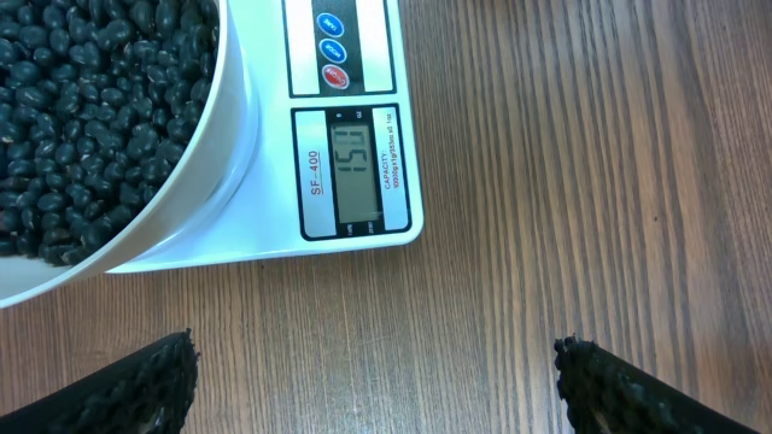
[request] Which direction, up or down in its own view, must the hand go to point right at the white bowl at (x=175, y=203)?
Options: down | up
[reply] up
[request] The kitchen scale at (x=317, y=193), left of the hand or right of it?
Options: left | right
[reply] left
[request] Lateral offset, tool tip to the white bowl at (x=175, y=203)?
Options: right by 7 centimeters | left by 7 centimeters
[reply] left by 7 centimeters
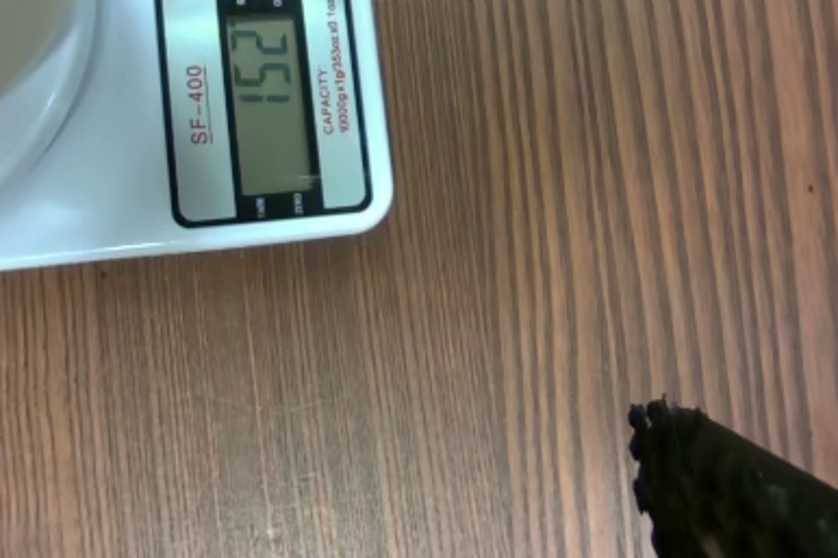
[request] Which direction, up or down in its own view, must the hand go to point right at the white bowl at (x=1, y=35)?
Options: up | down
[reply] up
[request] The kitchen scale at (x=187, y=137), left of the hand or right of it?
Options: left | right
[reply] left
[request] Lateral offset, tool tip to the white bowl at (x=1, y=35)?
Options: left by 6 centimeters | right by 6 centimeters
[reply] left by 6 centimeters
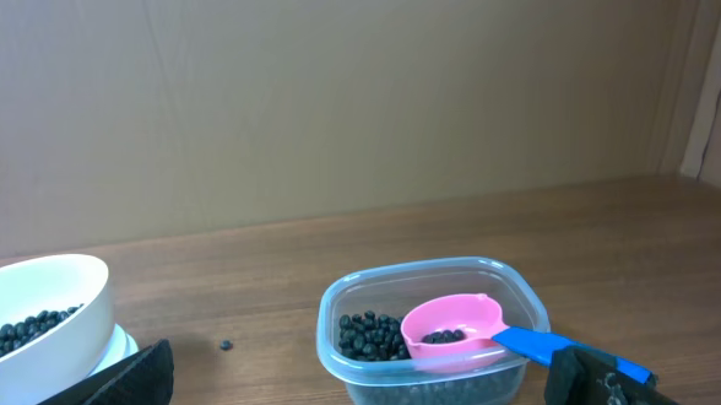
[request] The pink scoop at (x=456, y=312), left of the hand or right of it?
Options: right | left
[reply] right
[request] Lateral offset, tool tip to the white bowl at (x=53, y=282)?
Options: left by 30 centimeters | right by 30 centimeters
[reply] left by 30 centimeters
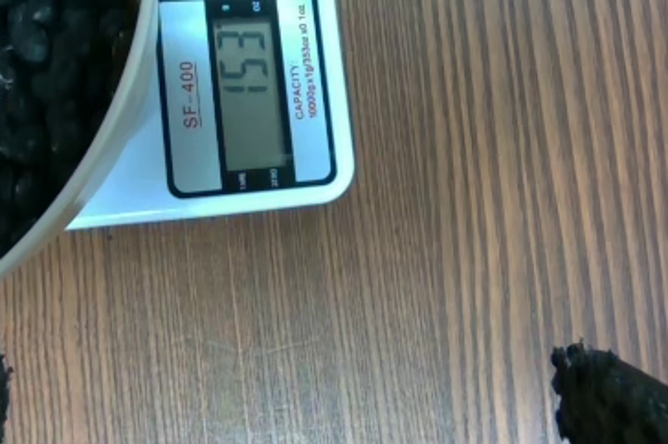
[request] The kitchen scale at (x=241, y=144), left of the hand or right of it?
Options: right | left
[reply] left
